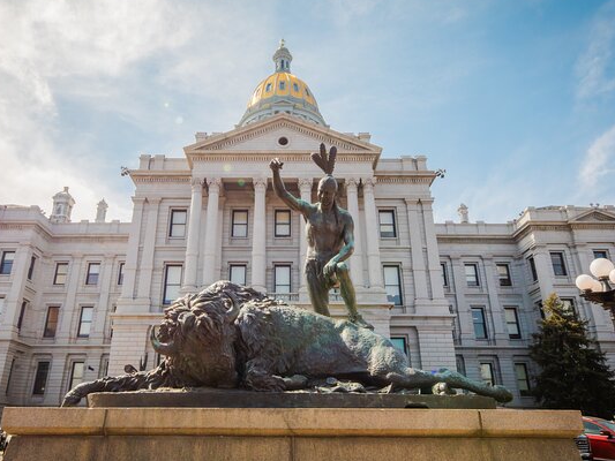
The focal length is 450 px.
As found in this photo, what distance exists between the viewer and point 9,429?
3.23 meters

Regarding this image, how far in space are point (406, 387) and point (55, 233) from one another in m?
41.1

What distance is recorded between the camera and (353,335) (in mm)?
4424

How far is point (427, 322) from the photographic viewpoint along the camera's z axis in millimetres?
28339

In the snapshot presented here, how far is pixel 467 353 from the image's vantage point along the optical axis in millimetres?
36261

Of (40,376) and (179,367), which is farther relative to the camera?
(40,376)

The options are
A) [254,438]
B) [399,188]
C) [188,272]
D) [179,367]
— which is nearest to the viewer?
[254,438]

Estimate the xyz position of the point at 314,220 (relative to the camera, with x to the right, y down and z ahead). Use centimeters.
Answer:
(9, -14, 606)

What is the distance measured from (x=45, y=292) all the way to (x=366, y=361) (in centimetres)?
3971

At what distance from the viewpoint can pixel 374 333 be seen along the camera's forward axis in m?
4.50

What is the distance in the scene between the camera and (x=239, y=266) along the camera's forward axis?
29.4 meters

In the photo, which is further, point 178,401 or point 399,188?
point 399,188

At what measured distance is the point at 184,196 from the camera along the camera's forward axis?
3094cm

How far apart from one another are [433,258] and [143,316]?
1899 centimetres

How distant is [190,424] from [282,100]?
56567mm

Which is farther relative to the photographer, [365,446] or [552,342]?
[552,342]

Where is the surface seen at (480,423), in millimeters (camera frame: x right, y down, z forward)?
(1285, 1440, 3434)

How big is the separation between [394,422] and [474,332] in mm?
37030

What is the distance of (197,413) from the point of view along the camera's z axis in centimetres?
333

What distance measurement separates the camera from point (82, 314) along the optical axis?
120 feet

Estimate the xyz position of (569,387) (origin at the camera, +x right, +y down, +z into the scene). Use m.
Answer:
(15.69, 9.45, 27.93)

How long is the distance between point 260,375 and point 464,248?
38.4 metres

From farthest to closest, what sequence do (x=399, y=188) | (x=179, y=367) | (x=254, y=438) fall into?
(x=399, y=188)
(x=179, y=367)
(x=254, y=438)
